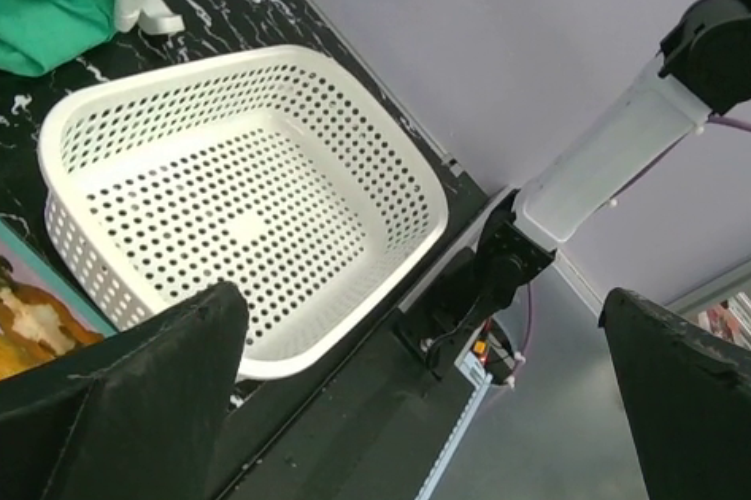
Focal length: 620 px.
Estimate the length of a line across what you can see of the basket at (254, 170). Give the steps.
Actual size ≈ 24.2 cm
Edge pixels: (123, 80), (351, 327)
Size in the image = √((351 - 123)² + (327 - 80)²) = 336 px
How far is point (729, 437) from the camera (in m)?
0.09
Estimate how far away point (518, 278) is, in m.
0.58
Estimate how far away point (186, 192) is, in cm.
52.8
